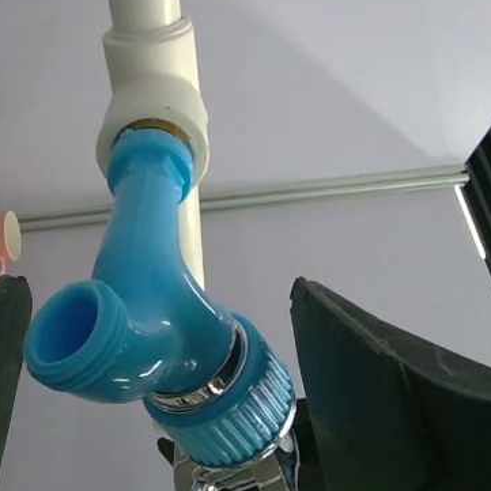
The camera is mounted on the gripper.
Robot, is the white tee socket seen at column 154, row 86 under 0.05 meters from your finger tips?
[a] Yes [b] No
b
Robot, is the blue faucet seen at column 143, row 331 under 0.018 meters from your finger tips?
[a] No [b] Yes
a
